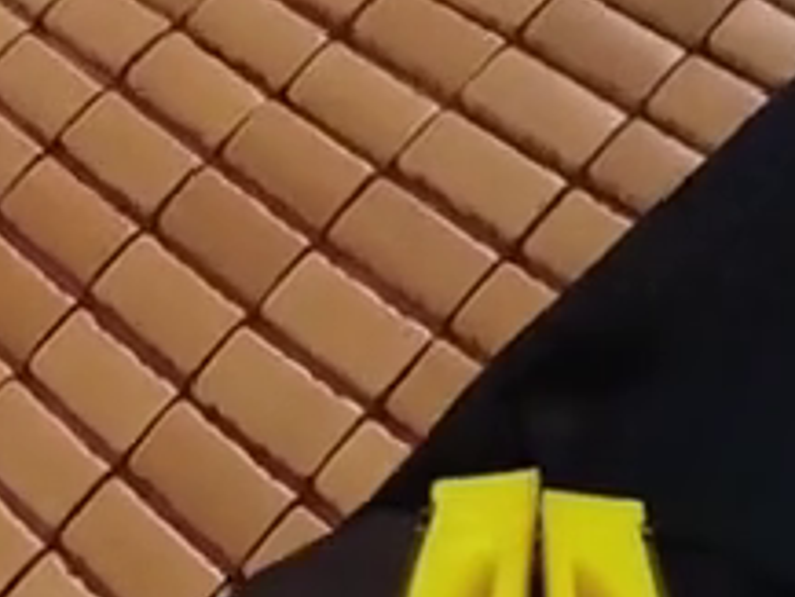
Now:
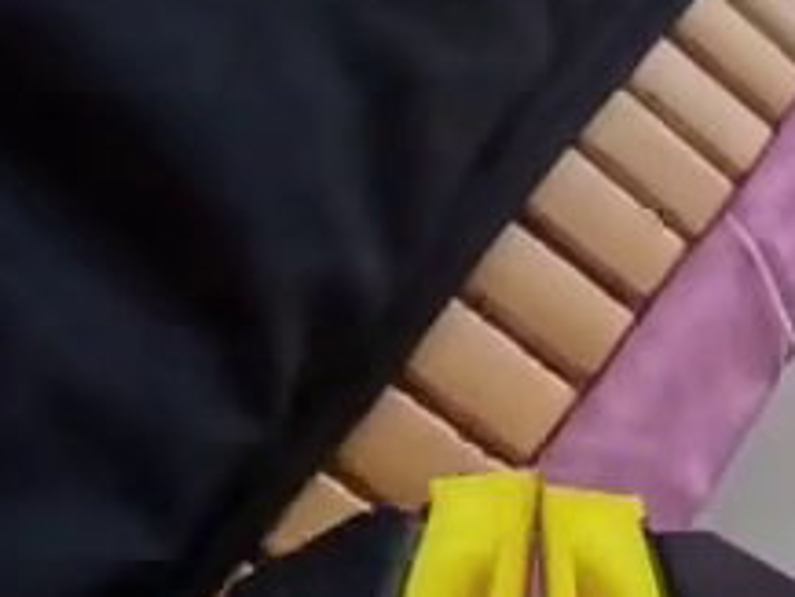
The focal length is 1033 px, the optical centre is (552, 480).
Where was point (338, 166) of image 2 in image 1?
out of view
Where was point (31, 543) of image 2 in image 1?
out of view
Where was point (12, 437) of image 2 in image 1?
out of view
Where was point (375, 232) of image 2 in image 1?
out of view
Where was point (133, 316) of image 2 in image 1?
out of view
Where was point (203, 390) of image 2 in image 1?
out of view
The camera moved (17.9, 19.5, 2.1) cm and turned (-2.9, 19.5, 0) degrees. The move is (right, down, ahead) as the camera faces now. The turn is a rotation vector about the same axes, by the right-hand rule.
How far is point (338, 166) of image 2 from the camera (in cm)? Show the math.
Match in image 1: out of view, so can't triangulate
Estimated depth ~ 24.6 cm
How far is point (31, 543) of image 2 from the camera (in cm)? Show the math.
Match in image 1: out of view, so can't triangulate
Estimated depth ~ 21.1 cm
